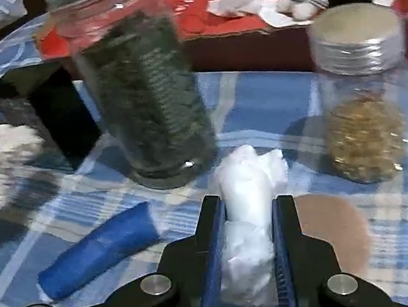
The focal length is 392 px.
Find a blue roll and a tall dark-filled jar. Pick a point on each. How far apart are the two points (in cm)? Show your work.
Blue roll: pixel (103, 256), depth ≈ 17.4 cm
Tall dark-filled jar: pixel (141, 78), depth ≈ 18.1 cm
Difference in the image plane ≈ 8.9 cm
Depth difference = 18.1 - 17.4 = 0.7 cm
Distance = √(difference in the image plane² + depth difference²) = √(8.9² + 0.7²) = 8.9 cm
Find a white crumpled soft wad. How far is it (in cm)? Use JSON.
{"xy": [248, 212], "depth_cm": 11.5}
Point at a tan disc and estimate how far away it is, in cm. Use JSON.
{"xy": [337, 218], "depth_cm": 16.4}
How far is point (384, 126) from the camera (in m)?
0.171
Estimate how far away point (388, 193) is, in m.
0.175
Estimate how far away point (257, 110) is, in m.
0.254
